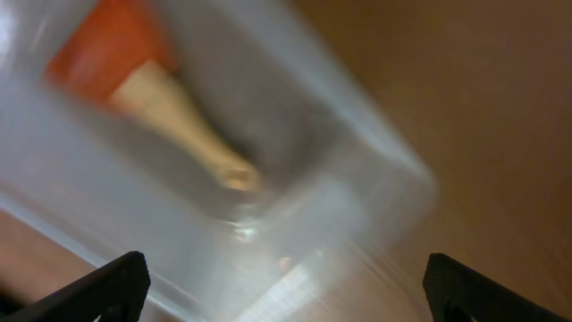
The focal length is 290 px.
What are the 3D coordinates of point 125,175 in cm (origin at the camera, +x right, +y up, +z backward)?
(-14.5, -1.4, -26.6)

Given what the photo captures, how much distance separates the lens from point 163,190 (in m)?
0.271

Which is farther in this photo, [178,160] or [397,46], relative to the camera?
[178,160]

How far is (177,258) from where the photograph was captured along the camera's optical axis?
0.299 m

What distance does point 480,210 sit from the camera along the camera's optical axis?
10.99 inches

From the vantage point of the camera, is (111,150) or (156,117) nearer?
(156,117)

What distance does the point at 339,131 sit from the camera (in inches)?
9.88

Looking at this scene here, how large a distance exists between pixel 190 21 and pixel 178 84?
4.8cm

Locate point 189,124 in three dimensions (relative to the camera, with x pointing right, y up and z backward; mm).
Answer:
(-78, 29, -239)

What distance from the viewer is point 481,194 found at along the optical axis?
0.895 feet

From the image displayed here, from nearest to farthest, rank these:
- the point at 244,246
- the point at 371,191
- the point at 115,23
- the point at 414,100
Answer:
the point at 115,23 < the point at 414,100 < the point at 371,191 < the point at 244,246

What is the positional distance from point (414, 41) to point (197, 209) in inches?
9.39

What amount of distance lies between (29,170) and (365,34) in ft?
1.046

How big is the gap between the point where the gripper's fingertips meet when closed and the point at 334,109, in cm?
17.4

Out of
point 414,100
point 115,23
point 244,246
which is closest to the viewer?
point 115,23

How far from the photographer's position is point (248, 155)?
0.259 metres

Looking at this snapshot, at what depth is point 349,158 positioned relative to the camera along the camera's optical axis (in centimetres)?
26.0

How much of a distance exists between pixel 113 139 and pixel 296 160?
0.533 ft

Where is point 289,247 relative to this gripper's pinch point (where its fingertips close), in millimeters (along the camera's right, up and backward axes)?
(6, -53, -199)

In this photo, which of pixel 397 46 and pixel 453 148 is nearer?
pixel 397 46

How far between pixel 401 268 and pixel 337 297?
0.076 m

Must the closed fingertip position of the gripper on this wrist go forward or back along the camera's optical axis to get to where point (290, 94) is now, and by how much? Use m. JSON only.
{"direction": "forward", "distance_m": 0.145}

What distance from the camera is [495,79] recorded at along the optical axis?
0.236 m

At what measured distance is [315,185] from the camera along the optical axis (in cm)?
26.9

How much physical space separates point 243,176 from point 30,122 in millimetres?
189

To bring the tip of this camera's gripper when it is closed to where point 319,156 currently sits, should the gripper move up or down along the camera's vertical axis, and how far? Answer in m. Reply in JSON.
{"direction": "up", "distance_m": 0.038}

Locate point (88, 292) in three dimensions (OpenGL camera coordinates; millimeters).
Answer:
(-46, -31, -68)
